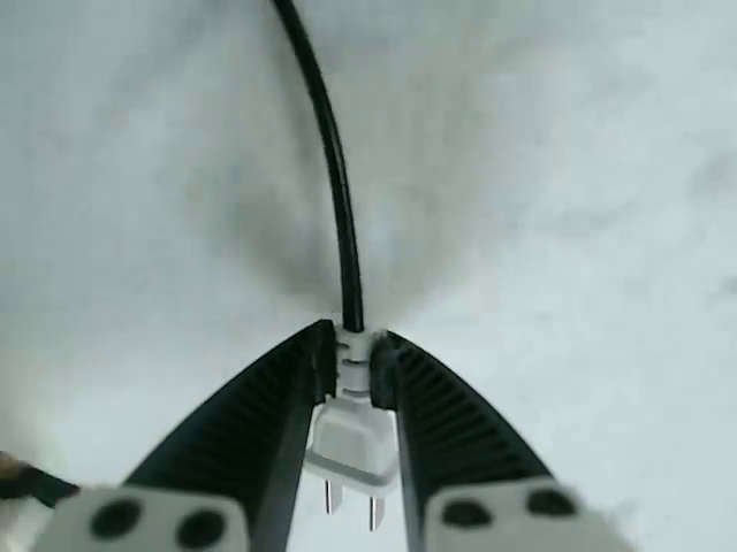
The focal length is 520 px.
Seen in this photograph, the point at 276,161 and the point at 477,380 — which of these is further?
the point at 477,380

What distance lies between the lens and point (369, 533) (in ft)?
0.57

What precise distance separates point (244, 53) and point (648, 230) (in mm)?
100

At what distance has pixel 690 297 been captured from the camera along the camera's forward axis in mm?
132

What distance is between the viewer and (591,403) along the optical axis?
0.484ft

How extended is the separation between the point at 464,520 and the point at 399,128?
7.7cm

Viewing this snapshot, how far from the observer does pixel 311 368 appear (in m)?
0.12

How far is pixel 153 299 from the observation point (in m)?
0.13

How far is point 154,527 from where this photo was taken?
0.07m

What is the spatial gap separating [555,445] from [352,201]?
95 millimetres

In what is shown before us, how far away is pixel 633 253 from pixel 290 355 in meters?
0.09

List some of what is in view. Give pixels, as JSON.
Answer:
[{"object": "white two-prong plug", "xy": [349, 435]}]

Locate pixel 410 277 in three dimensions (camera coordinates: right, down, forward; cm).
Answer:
(1.2, 0.2, 13.0)

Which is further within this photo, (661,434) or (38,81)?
(661,434)

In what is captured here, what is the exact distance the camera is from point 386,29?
0.340 feet

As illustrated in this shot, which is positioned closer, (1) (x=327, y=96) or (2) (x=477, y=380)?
(1) (x=327, y=96)

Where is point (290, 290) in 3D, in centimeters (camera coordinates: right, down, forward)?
(-1.8, 0.5, 13.1)

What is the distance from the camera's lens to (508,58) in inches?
4.18
